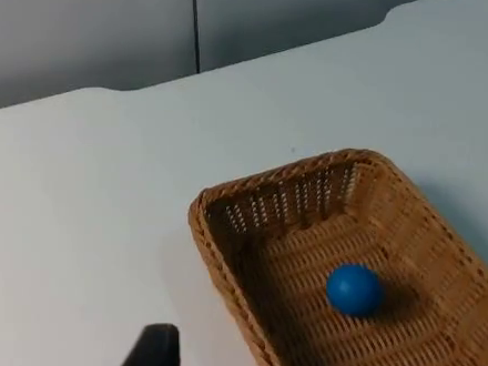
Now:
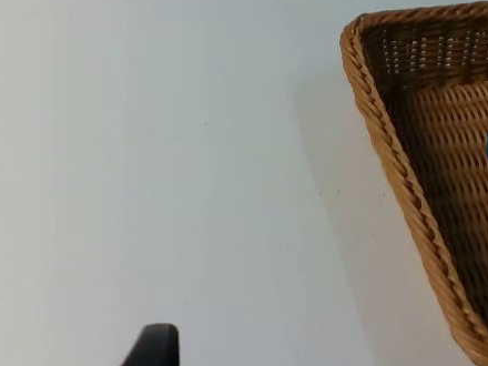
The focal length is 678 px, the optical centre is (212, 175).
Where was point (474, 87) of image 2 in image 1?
[312, 229]
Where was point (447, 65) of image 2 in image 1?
[286, 215]
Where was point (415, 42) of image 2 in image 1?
[254, 203]
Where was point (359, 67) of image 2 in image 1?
[208, 245]
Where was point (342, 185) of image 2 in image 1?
[215, 351]
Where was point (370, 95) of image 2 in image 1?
[222, 271]
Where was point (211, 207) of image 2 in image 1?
out of view
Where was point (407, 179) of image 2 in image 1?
[265, 351]
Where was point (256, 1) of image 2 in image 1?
[112, 174]
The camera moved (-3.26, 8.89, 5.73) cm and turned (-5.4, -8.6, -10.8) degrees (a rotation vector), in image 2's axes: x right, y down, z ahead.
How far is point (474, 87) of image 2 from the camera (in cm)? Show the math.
Same point in image 1: (312, 229)
Lens distortion: small
With the camera's turn undone = (312, 229) rotated by (5.4, 8.6, 10.8) degrees = (412, 194)
Disparity in y = 194 - 87 = 107 px
Pixels from centre = 194 - 175 = 19 px
Depth = (focal length × move down - pixels from centre × move ahead) / disparity = (678 × 8.89 - 19 × 5.73) / 107 = (6027.42 - 108.87) / 107 = 5918.55 / 107 = 55.3 cm
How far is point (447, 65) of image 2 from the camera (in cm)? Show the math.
Same point in image 1: (286, 215)
Lens distortion: small
With the camera's turn undone = (286, 215) rotated by (5.4, 8.6, 10.8) degrees = (388, 175)
Disparity in y = 175 - 65 = 110 px
Pixels from centre = 175 - 175 = 0 px
Depth = (focal length × move down - pixels from centre × move ahead) / disparity = (678 × 8.89 - 0 × 5.73) / 110 = (6027.42 - 0) / 110 = 6027.42 / 110 = 54.8 cm
